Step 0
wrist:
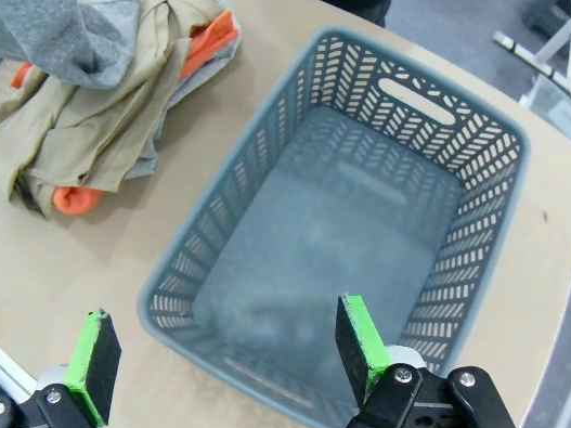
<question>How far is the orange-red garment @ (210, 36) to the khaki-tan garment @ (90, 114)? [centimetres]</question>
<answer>~13.9 centimeters</answer>
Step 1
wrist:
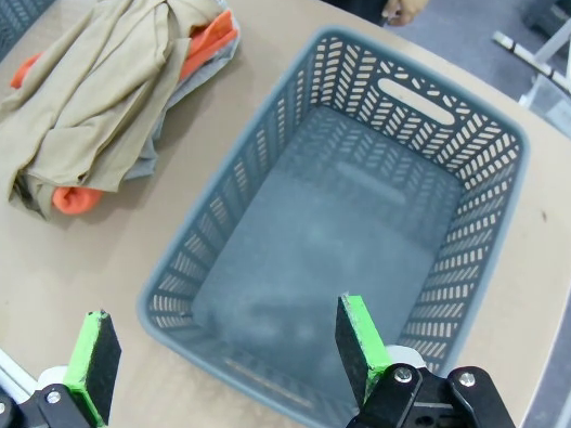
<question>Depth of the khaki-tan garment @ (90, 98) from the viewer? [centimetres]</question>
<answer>~34.3 centimeters</answer>
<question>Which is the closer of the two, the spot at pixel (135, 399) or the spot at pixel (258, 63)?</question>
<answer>the spot at pixel (135, 399)</answer>
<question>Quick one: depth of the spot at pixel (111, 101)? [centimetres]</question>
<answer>~33.8 centimeters</answer>
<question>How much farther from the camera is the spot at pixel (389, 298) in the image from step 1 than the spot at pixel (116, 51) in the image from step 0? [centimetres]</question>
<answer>6.5 centimeters</answer>
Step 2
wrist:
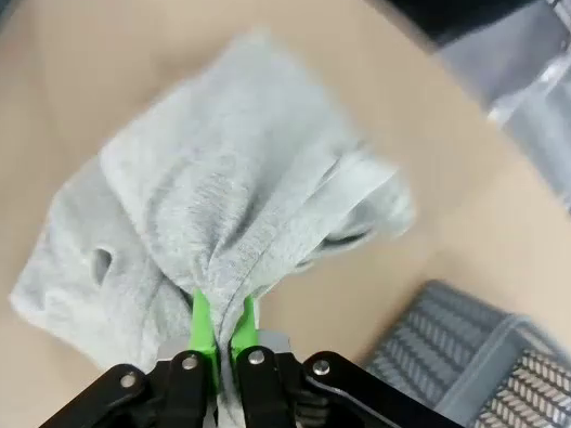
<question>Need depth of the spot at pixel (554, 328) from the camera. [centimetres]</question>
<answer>~42.9 centimeters</answer>
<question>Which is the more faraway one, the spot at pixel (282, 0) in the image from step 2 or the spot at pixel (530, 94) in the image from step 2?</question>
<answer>the spot at pixel (530, 94) in the image from step 2</answer>
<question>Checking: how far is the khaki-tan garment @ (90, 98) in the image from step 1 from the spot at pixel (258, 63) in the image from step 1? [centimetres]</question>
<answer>~21.1 centimeters</answer>
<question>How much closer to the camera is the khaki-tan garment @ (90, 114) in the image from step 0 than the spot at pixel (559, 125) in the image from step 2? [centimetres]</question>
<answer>104.1 centimeters</answer>
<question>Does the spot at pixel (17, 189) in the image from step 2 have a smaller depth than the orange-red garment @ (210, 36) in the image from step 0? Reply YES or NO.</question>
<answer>YES</answer>
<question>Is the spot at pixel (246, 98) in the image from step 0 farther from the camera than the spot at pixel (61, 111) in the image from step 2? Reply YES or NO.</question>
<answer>YES</answer>
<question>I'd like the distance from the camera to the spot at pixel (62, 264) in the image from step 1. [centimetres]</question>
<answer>~39.0 centimeters</answer>
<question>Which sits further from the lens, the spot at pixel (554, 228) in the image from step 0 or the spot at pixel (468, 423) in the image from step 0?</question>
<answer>the spot at pixel (554, 228) in the image from step 0</answer>
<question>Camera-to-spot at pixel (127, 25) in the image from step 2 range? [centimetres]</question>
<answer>~27.7 centimeters</answer>
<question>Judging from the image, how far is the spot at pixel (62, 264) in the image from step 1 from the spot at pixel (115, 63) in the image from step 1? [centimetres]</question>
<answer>~22.3 centimeters</answer>
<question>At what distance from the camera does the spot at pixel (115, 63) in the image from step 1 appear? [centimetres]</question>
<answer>~34.7 centimeters</answer>
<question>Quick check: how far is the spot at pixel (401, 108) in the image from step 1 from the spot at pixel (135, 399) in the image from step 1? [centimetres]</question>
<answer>~40.5 centimeters</answer>
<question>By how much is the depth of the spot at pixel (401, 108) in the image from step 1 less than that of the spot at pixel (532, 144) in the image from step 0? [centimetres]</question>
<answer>6.7 centimeters</answer>
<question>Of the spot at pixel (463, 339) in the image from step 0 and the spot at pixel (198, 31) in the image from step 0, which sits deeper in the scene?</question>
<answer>the spot at pixel (198, 31) in the image from step 0</answer>
